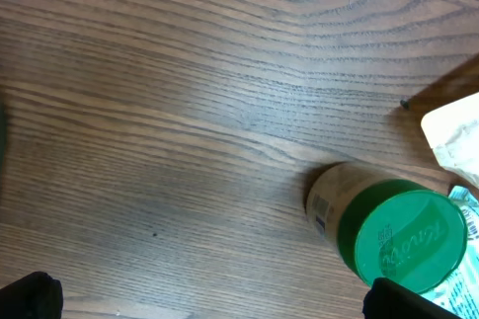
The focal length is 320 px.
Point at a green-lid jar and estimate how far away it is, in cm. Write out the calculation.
Position in the image: (392, 225)
Edge pixels: (365, 281), (403, 178)
Size in the image = sqrt((403 - 365)**2 + (281 - 178)**2) = 110 px
Real size ~ 6.3 cm
Distance from the camera = focal length * real size / size in the image = 320 * 6.3 / 110 = 18.3 cm
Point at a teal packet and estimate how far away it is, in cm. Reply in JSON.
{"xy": [471, 292], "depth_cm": 24.9}
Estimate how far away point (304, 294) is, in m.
0.277
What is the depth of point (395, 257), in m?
0.180
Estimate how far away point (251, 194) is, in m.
0.255
